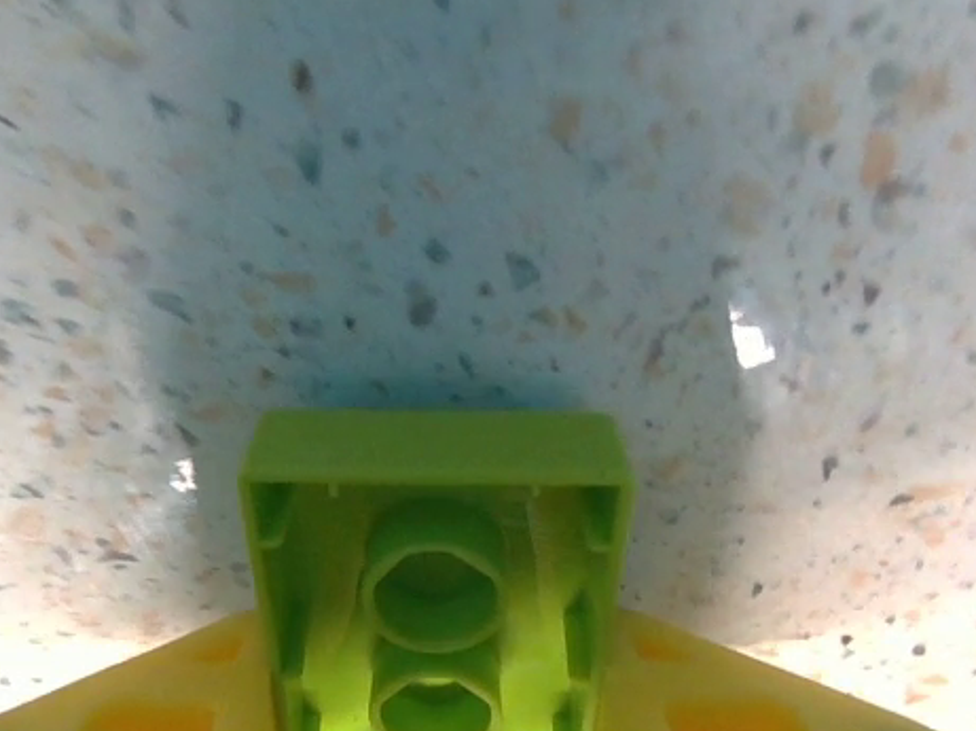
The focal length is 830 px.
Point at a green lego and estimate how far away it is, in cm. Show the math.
Pixel: (435, 551)
Edges: (267, 629), (606, 629)
Apparent size = 606 - 267 = 339 px
Physical size ≈ 3.1 cm
Depth = focal length · physical size / apparent size = 830 · 3.1 / 339 = 7.6 cm
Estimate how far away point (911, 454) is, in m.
0.081
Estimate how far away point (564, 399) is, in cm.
8.1
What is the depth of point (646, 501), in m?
0.086
